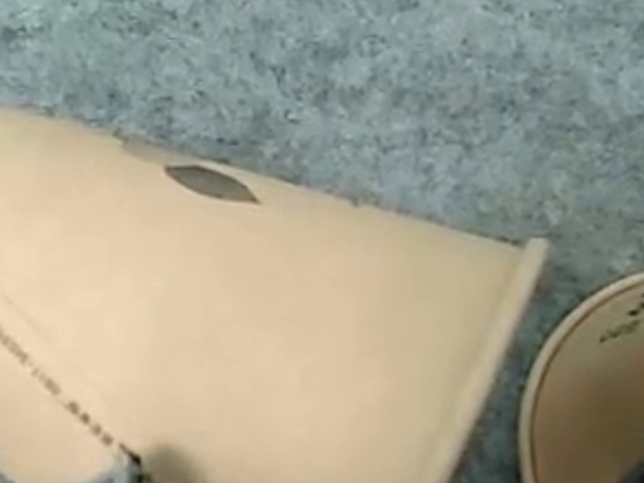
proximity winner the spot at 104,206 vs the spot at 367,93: The spot at 104,206.
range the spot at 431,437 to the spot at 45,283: 6.0cm.
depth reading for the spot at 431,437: 12.0cm.
